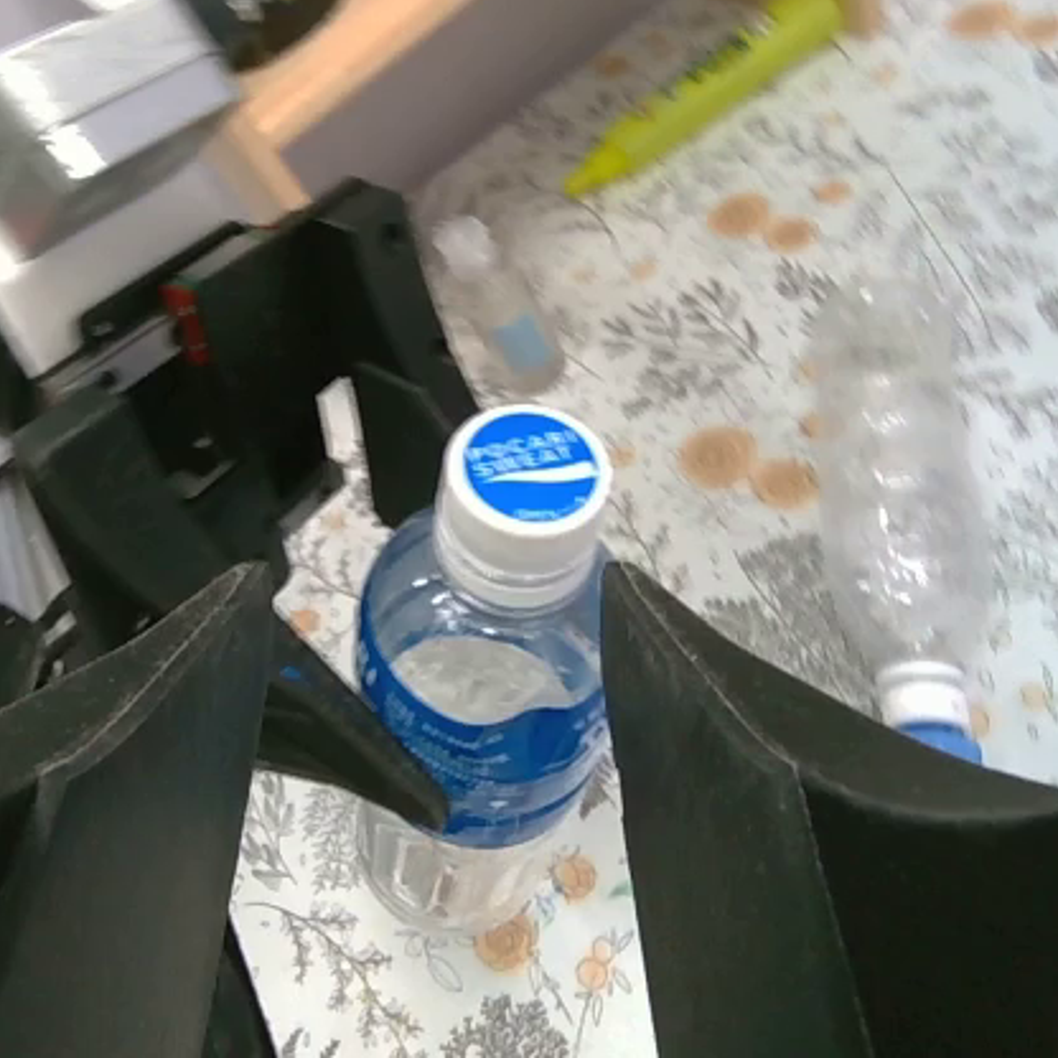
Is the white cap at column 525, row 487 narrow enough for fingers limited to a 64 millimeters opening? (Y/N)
Y.
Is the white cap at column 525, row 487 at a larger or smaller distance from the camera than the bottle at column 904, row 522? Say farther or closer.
Closer.
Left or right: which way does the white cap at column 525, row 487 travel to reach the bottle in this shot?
Right.
